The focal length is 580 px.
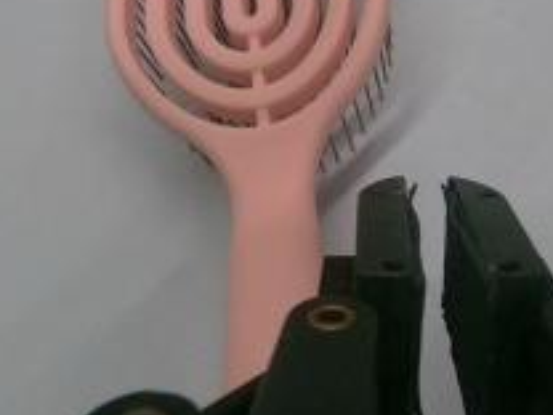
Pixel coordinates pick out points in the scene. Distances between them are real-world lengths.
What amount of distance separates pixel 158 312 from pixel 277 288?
5.0 centimetres

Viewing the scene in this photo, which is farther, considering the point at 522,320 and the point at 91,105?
the point at 91,105

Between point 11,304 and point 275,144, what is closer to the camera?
point 275,144

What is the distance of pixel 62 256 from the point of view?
0.533 feet

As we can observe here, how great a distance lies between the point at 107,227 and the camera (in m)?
0.164

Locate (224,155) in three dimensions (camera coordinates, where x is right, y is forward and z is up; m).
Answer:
(-0.012, 0.139, 0.012)

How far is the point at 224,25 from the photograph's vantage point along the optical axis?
147 millimetres

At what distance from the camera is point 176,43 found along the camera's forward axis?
0.148m

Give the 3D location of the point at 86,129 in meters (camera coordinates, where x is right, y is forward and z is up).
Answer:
(-0.055, 0.178, 0.023)

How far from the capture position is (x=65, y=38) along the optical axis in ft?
0.637

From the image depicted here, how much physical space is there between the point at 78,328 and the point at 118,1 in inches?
3.24

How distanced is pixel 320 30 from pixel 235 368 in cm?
8.7

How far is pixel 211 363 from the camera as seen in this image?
5.67 inches

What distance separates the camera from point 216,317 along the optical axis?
0.149 m

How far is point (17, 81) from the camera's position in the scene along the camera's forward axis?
0.622 feet

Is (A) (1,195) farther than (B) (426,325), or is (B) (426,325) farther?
(A) (1,195)

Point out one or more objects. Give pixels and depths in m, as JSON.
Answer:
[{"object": "pink hairbrush", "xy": [256, 46], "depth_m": 0.143}]

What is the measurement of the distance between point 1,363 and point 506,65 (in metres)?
0.159
